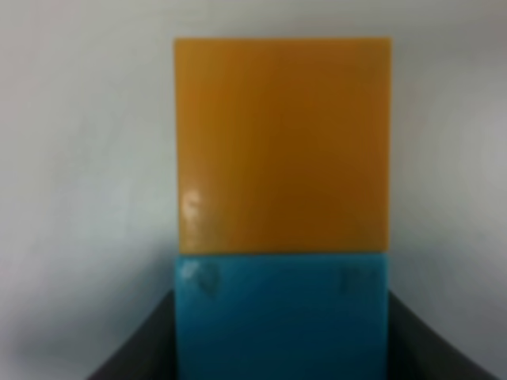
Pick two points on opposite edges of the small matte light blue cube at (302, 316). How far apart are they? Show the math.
True size ~ 4.3 cm
Opposite edges: (175, 316), (386, 316)
Size in the image = 386 - 175 = 211 px
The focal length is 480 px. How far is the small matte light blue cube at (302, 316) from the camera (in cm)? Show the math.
Distance = focal length * true size / size in the image = 480 * 4.3 / 211 = 9.8 cm
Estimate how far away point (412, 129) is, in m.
0.122
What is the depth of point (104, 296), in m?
0.126
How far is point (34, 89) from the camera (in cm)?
12.4
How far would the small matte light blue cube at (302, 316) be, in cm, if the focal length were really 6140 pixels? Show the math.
Distance = focal length * true size / size in the image = 6140 * 4.3 / 211 = 125.1 cm
